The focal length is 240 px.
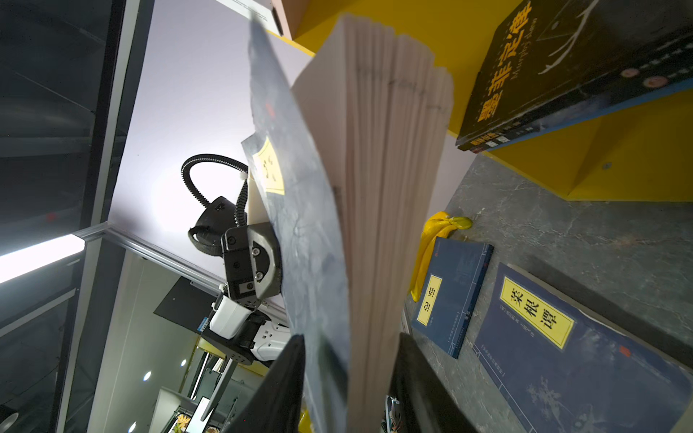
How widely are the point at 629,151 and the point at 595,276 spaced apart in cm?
13.3

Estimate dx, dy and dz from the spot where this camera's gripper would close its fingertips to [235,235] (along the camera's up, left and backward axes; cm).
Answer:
(2.6, 11.0, -14.1)

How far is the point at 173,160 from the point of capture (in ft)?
2.433

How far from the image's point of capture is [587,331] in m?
0.226

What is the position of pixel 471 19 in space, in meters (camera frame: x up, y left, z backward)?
(0.214, -0.147, -0.293)

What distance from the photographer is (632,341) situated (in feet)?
0.641

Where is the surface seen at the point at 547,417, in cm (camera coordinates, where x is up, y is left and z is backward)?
(-19.1, -19.3, -23.7)

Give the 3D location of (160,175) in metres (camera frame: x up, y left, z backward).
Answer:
(0.096, 0.590, -0.754)

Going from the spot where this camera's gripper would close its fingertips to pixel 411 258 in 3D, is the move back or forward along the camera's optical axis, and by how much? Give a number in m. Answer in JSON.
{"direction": "back", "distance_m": 0.021}

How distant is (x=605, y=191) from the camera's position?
26.9cm

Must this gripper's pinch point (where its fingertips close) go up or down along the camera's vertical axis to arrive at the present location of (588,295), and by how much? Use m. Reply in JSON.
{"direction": "down", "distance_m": 0.036}

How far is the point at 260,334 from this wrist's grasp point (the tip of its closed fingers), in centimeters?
51.8

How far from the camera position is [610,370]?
20.3cm

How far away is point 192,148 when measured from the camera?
0.731 metres

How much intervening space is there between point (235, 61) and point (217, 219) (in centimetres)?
55.4

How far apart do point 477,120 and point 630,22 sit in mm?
128

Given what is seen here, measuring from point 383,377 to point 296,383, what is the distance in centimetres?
3.1

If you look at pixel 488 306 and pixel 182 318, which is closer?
pixel 488 306

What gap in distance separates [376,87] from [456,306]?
0.448 metres

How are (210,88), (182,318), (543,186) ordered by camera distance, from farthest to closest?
(182,318) > (210,88) > (543,186)

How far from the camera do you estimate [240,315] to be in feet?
1.439

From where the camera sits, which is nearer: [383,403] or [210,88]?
[383,403]

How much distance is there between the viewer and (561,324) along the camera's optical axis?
9.79 inches

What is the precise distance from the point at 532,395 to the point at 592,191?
22.4 cm

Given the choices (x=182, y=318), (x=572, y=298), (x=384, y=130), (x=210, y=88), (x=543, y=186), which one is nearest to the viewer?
(x=384, y=130)

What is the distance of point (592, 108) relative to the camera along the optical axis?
6.10 inches

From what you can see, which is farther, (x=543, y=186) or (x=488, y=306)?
(x=488, y=306)
